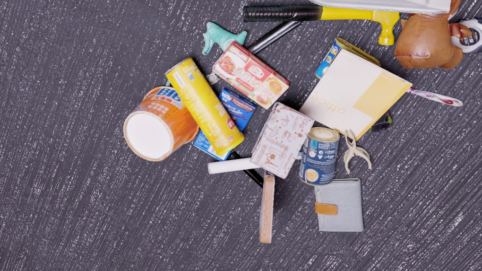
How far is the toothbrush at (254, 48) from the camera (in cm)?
91.1
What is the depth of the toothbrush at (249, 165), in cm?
99.1
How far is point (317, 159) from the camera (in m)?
0.903
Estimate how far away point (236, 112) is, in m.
0.978
